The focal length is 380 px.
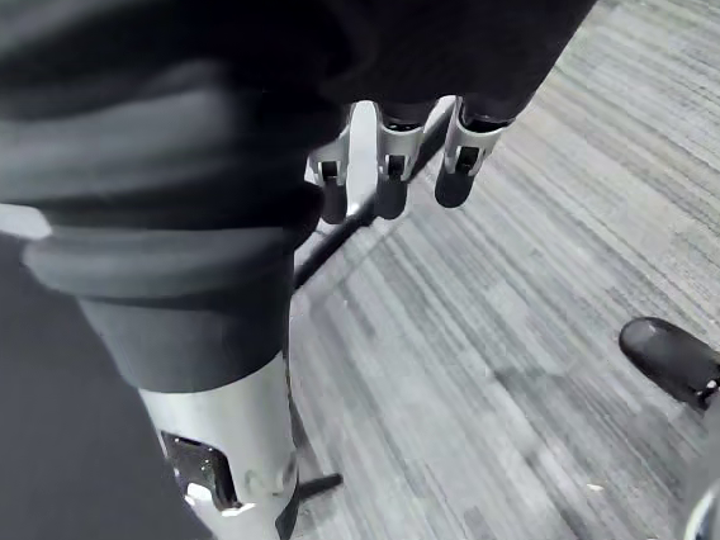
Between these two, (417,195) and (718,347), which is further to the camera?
(417,195)

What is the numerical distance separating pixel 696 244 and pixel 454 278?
322 millimetres

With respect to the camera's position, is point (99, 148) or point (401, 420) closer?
point (99, 148)

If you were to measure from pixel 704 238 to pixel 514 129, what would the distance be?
1.079ft

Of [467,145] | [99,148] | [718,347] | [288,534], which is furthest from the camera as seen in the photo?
[718,347]

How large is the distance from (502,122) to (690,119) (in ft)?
2.064

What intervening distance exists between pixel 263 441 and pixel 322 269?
0.832 m

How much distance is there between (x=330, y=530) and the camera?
0.706 meters

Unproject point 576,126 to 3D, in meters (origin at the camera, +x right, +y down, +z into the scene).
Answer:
(0.345, -0.231, 0.658)

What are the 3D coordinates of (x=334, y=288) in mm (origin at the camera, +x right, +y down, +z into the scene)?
(-60, 41, 856)

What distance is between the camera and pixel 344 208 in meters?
0.171

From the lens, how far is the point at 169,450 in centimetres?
6.3

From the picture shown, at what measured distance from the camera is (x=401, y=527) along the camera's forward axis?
2.081 ft

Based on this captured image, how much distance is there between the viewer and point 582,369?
22.09 inches

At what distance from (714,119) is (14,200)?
755 mm

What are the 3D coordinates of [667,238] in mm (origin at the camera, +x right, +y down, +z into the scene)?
(413, -41, 551)

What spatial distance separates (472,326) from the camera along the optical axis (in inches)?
25.96

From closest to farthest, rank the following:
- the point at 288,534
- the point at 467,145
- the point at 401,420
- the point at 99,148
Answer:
the point at 99,148 → the point at 288,534 → the point at 467,145 → the point at 401,420

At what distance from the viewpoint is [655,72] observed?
61.3 cm

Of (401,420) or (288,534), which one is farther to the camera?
(401,420)

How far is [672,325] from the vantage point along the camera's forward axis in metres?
0.518

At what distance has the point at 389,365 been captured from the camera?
726 mm

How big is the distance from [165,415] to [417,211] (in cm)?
75.2
